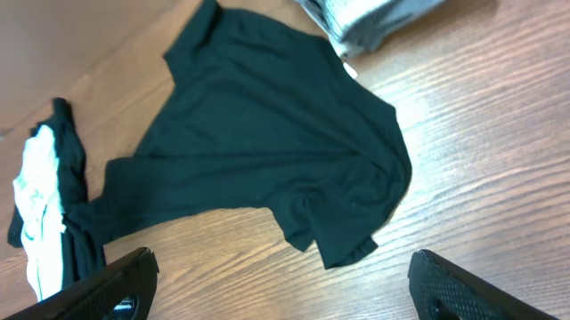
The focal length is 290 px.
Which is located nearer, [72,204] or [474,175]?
[474,175]

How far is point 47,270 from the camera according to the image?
0.68m

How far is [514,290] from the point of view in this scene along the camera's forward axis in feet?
1.03

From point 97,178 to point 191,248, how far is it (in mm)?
319

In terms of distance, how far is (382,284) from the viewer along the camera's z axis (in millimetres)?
373

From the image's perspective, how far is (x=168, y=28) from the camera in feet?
2.00

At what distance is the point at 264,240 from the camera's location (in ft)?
1.50

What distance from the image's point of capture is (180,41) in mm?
585

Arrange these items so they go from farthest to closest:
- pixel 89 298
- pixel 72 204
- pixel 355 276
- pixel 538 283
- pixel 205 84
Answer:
1. pixel 72 204
2. pixel 205 84
3. pixel 355 276
4. pixel 538 283
5. pixel 89 298

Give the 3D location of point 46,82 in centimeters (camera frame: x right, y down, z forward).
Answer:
(-60.2, -19.6, 73.0)

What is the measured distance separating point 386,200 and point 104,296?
357 millimetres

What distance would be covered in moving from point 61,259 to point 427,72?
32.31 inches

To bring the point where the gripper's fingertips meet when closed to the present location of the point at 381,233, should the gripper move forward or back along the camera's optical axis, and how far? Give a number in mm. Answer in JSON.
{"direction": "forward", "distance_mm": 286}

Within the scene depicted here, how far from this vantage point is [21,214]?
0.76m

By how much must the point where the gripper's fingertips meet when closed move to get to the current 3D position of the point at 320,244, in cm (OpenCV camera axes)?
(5.2, 8.3, 30.4)

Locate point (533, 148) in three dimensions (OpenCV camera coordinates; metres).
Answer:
(0.281, -0.012, 0.321)

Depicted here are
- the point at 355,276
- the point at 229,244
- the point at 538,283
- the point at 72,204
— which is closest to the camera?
the point at 538,283

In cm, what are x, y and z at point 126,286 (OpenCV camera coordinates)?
(-4.2, 3.5, 7.7)

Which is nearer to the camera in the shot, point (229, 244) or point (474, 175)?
point (474, 175)

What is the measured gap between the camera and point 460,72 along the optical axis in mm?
361

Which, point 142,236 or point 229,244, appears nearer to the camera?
point 229,244

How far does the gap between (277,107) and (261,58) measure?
97mm

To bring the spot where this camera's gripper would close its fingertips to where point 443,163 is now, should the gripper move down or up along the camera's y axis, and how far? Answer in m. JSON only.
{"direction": "up", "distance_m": 0.029}

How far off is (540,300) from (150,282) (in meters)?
0.40

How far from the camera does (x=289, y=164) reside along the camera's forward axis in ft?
1.46

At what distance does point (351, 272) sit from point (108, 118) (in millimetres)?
621

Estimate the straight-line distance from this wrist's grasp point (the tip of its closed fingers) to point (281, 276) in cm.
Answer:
37.0
